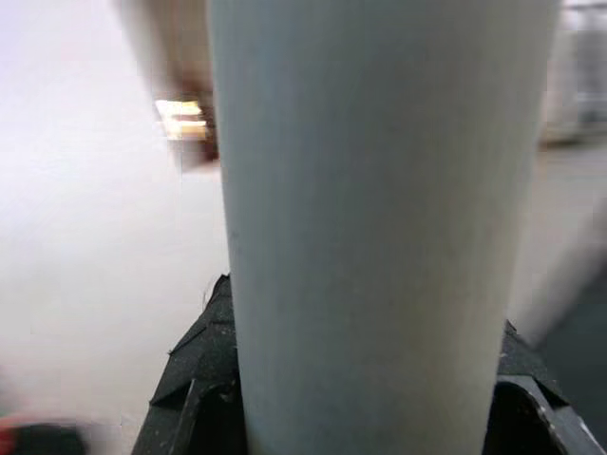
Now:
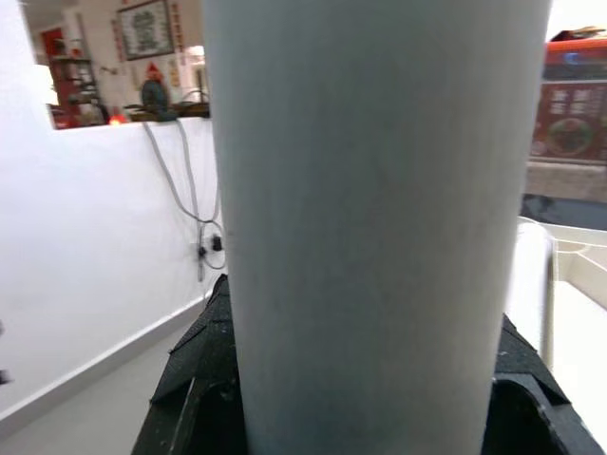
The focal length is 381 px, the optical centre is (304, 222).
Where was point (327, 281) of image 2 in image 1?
moved
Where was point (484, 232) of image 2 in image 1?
moved
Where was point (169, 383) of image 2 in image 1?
on the gripper
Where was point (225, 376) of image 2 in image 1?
on the gripper
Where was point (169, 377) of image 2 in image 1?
on the gripper
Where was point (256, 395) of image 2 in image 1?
moved
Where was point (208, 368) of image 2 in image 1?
on the gripper
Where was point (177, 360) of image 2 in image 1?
on the gripper
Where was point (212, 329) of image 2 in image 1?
on the gripper
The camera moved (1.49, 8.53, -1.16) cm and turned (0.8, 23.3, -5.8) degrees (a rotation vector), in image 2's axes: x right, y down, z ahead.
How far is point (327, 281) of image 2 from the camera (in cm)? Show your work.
Same point in image 1: it moved, so can't triangulate
Estimated depth ≈ 5.2 cm
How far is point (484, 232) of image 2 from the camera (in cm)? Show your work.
Same point in image 1: it moved, so can't triangulate
Estimated depth ≈ 5.0 cm
